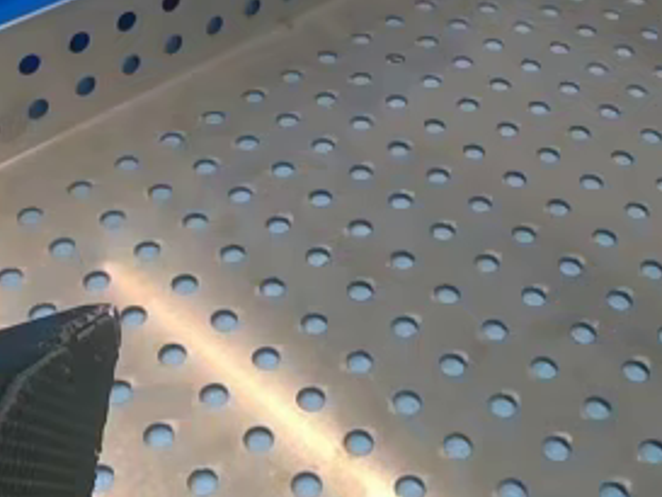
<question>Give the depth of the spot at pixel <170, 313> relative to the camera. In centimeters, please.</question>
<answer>Roughly 25.3 centimeters</answer>
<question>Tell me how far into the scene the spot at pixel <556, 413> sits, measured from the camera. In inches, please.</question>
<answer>Roughly 9.3 inches</answer>
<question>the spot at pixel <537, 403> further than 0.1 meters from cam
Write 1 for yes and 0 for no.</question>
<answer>1</answer>
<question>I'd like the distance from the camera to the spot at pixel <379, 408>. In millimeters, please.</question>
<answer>Roughly 235 millimeters</answer>
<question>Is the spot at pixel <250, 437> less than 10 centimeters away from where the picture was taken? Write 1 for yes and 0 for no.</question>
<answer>0</answer>
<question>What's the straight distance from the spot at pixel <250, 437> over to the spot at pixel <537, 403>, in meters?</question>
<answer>Roughly 0.071 meters</answer>
